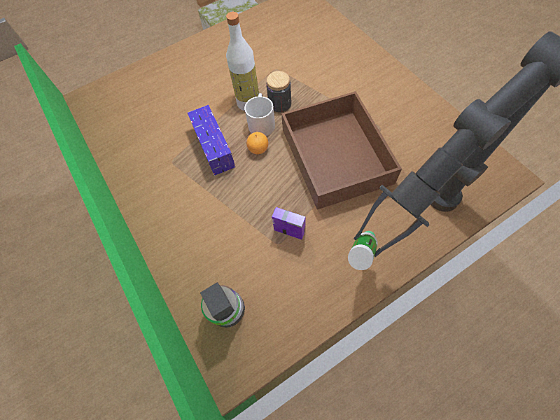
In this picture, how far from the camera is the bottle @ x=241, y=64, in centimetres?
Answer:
97.7
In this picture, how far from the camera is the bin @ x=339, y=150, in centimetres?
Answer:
105.0
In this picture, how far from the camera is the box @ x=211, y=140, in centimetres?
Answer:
100.6
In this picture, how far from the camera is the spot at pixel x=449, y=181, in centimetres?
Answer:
86.5
